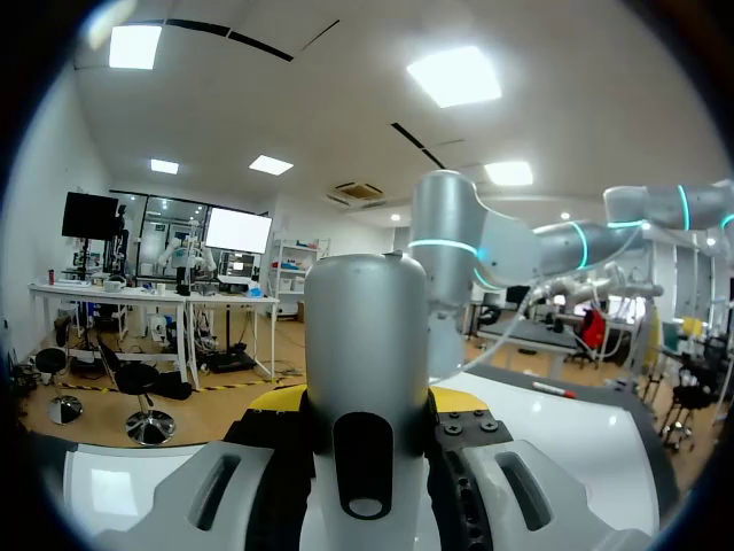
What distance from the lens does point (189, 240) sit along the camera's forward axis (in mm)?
2155

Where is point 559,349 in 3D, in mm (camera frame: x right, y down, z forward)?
(1112, 389, 1098)

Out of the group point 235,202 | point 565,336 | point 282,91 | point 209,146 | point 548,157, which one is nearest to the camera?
point 565,336

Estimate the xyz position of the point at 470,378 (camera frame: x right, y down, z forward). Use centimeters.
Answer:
(27.5, 26.3, 60.6)

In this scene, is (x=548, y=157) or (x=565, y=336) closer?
(x=565, y=336)

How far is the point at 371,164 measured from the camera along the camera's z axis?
10.415ft

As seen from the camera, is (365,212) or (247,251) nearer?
(247,251)

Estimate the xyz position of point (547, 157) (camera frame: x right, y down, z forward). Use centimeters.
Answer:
(206.0, -149.2, 201.7)

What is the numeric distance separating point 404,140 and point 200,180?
13.028 feet

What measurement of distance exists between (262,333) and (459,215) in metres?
3.581

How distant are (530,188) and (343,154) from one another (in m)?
2.796

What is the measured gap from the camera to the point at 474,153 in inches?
95.97

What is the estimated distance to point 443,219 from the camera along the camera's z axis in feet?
0.976

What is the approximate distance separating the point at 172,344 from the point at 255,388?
1.112m

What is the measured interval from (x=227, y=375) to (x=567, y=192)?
4.811 metres

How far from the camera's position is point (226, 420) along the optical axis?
1.189 metres

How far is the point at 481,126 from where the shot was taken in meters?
1.904

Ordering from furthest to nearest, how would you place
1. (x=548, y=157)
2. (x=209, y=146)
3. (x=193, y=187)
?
(x=193, y=187), (x=209, y=146), (x=548, y=157)

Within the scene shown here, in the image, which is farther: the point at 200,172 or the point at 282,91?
the point at 200,172

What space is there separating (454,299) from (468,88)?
2.018m

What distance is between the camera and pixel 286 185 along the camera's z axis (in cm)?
409.6

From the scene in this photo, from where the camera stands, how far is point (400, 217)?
5.439 meters

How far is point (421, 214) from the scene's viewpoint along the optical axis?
31.5 centimetres
